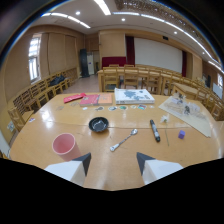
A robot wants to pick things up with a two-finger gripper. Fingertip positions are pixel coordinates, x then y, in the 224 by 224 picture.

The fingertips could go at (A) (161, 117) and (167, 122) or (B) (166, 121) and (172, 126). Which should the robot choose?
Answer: A

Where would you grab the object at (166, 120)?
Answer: [[158, 119], [169, 121]]

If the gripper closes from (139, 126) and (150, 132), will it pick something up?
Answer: No

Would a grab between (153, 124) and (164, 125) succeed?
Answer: No

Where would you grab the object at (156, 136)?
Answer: [[148, 127], [159, 133]]

